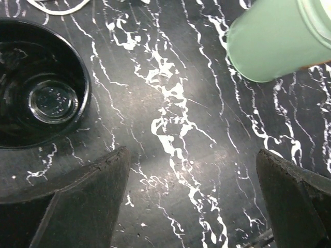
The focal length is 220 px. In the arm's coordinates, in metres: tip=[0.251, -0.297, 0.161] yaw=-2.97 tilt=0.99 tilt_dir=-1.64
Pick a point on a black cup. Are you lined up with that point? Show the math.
Black cup: at (30, 85)
Where the gripper would land if lowered straight down: (156, 147)
Error right in the image ≈ -0.131 m
Error up in the image ≈ 0.063 m
Image right, in the arm's axes = (cos(yaw), sin(yaw)) = (cos(-2.97), sin(-2.97)) = (-0.985, -0.171)
Image up, in the arm's axes = (-sin(yaw), cos(yaw)) = (0.171, -0.985)
Move = error right × image right + error up × image up = -0.131 × (-0.985, -0.171) + 0.063 × (0.171, -0.985) = (0.140, -0.040) m
Target = tip + move = (0.251, -0.297) + (0.140, -0.040) = (0.391, -0.337) m
Distance to move = √(0.140² + (-0.040)²) = 0.146 m
Lined up (within 0.02 m)? 0.146 ≥ 0.02, so no
